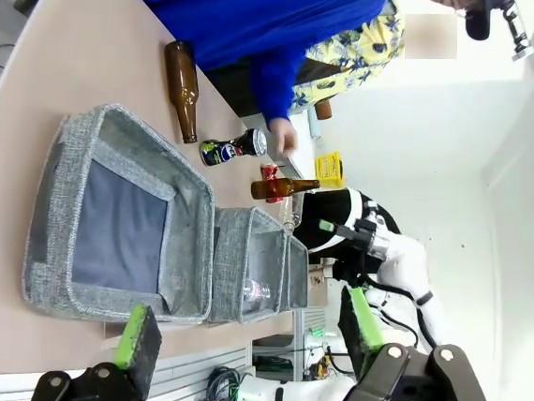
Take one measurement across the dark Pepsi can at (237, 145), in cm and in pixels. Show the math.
True size ≈ 13.9 cm
Opposite edges: (199, 154), (266, 140)
Apparent size = √((266 - 199)² + (154 - 140)²) = 68 px
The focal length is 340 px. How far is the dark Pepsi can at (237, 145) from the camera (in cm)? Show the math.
Depth = focal length × true size / apparent size = 340 × 13.9 / 68 = 69.5 cm
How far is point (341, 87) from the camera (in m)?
1.306
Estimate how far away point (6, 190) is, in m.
0.286
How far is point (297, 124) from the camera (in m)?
1.693
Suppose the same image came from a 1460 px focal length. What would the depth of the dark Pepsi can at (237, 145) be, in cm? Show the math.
Depth = focal length × true size / apparent size = 1460 × 13.9 / 68 = 298.4 cm
